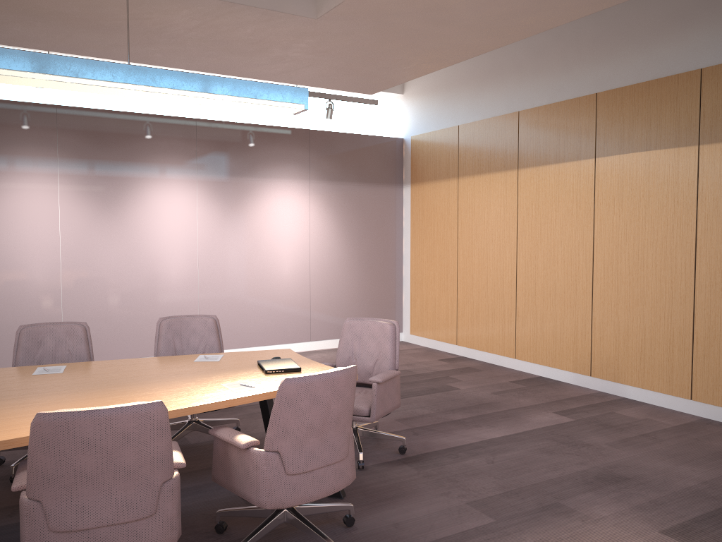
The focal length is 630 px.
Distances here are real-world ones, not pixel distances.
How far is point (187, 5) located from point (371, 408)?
9.64 feet

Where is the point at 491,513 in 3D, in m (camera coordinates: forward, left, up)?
(3.60, -0.75, -1.39)

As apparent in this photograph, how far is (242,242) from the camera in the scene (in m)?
8.11

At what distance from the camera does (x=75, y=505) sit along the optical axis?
237 cm

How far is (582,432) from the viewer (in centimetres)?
509

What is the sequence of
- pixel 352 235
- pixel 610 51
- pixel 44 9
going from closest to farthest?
1. pixel 44 9
2. pixel 610 51
3. pixel 352 235

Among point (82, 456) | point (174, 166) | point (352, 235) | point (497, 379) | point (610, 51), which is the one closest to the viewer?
point (82, 456)

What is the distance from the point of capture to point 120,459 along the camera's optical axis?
241 centimetres

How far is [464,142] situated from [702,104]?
315 cm

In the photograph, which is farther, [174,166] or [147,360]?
[174,166]

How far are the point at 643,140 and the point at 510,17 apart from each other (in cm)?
234

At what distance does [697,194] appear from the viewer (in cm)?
549

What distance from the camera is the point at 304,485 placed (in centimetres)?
296

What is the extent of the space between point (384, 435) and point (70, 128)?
506 centimetres

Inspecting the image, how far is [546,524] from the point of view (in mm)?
3468

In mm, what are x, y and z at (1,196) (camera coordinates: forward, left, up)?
(6698, 3856, 797)

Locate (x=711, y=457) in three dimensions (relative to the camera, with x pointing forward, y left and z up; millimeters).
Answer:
(4504, -2527, -1343)

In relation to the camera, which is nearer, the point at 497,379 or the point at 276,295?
the point at 497,379

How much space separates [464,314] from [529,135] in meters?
2.43

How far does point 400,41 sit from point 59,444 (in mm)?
3786

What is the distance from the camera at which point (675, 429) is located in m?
5.16

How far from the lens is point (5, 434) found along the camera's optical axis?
105 inches

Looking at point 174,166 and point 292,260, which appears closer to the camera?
point 174,166
